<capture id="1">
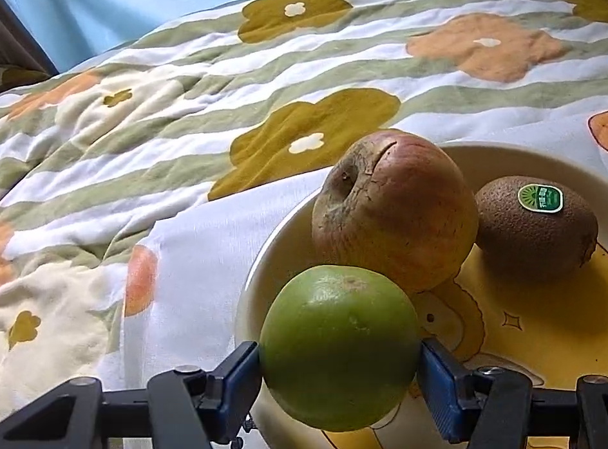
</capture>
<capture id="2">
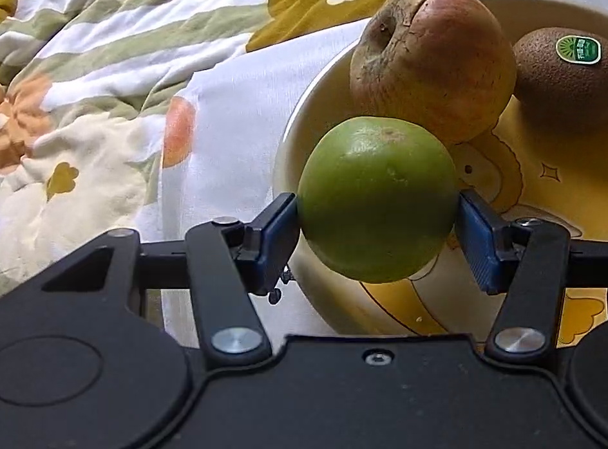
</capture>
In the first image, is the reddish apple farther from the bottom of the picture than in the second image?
No
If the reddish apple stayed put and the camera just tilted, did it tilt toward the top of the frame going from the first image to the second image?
No
